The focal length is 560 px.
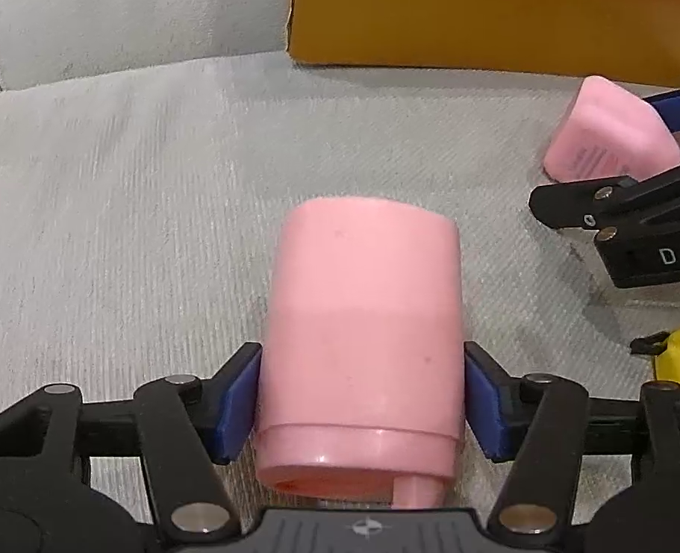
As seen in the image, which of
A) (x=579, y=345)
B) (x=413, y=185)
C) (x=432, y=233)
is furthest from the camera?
(x=413, y=185)

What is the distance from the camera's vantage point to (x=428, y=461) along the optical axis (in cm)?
10.7

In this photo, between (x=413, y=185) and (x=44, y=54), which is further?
(x=44, y=54)

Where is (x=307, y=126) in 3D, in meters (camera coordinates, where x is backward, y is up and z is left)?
(-0.245, 0.067, 0.015)

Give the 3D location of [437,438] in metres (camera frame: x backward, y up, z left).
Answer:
(-0.109, -0.033, -0.019)

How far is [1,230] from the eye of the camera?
19.9 cm

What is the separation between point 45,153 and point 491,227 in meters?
0.199

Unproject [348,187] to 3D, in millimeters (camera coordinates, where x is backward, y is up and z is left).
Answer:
(-222, 35, -3)

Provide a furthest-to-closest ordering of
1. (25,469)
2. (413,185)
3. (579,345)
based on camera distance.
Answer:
(413,185)
(579,345)
(25,469)

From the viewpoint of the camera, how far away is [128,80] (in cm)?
27.2

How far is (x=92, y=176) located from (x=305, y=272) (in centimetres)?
14.2

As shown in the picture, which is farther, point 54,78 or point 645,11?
point 54,78

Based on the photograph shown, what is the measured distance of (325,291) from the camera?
118 mm

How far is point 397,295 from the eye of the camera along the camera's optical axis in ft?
0.385

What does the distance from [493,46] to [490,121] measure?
50 millimetres

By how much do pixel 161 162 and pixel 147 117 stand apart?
3.6 centimetres

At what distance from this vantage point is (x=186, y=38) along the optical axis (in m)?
0.318

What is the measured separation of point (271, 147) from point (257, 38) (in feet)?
0.432

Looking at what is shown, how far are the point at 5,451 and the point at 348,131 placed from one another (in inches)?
7.88

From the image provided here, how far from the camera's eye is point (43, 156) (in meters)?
0.226

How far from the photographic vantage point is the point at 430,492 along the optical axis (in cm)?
10.9

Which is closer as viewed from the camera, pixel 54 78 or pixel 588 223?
pixel 588 223

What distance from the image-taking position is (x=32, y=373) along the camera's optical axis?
6.46 inches
